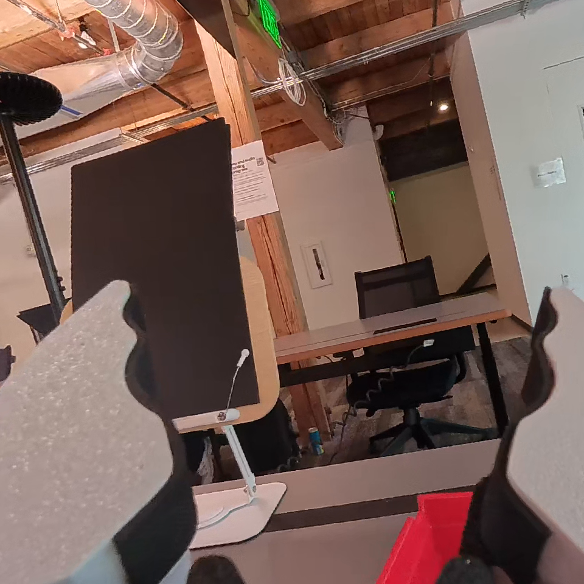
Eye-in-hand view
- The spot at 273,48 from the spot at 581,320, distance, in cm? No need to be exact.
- approx 445 centimeters
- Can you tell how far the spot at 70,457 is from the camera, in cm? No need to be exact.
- It's roughly 8 centimeters from the lens.
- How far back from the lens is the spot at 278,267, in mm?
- Close to 3059 millimeters.
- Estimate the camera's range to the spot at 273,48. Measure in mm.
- I'd say 4079 millimeters.
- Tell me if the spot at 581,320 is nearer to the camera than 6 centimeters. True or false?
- False.
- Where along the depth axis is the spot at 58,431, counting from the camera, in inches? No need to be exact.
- Looks like 3 inches.
